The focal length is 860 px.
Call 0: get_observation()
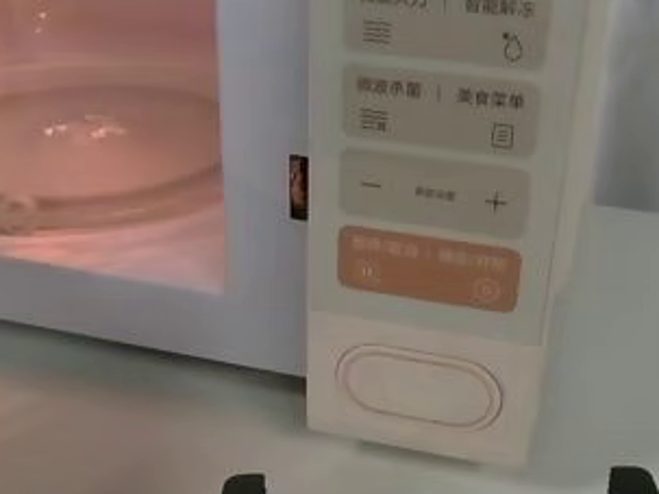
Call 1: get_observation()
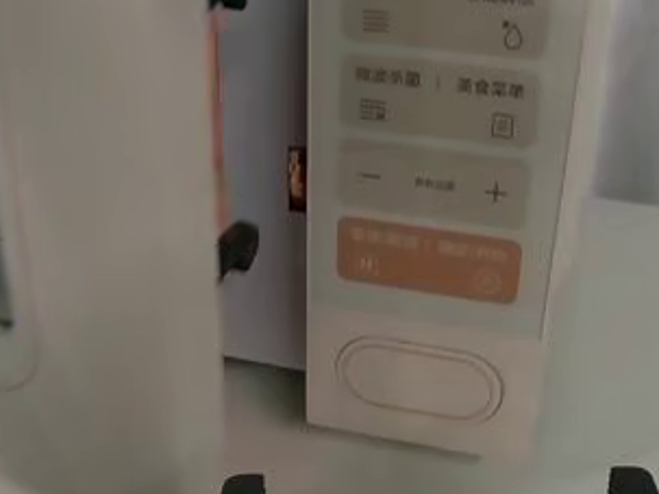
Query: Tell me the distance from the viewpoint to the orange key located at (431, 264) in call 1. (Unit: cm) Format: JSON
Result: {"estimate_cm": 26.9}
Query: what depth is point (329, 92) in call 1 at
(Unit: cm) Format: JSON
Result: {"estimate_cm": 25.4}
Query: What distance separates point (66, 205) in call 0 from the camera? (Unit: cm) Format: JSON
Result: {"estimate_cm": 39.5}
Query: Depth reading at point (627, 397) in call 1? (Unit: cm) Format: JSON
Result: {"estimate_cm": 35.0}
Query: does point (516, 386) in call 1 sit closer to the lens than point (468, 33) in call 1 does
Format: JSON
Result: {"estimate": false}
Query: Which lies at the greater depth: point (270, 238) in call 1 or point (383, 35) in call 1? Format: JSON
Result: {"estimate": "point (270, 238) in call 1"}
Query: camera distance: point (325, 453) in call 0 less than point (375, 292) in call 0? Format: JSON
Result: {"estimate": false}
